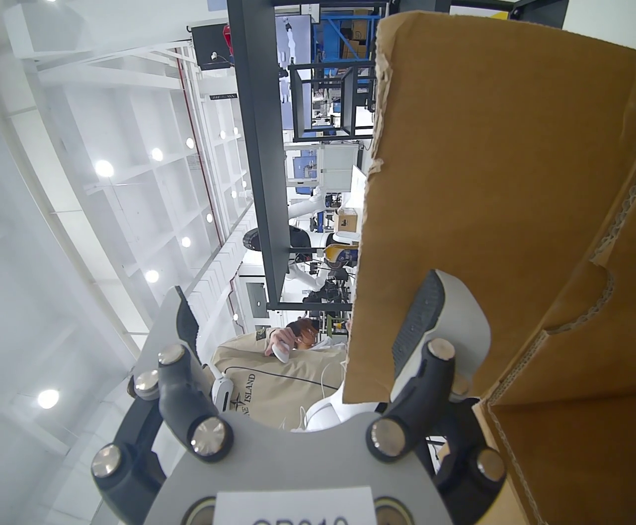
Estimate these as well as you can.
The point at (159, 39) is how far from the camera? 2.92 metres, roughly.
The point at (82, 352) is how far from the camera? 3.55 metres, roughly.
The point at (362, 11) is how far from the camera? 2.42 metres, roughly.
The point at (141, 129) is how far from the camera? 4.05 metres, roughly.
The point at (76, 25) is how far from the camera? 2.64 metres, roughly.
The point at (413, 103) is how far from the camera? 0.09 metres, roughly.
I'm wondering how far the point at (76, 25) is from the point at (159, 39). Looks like 1.07 metres.
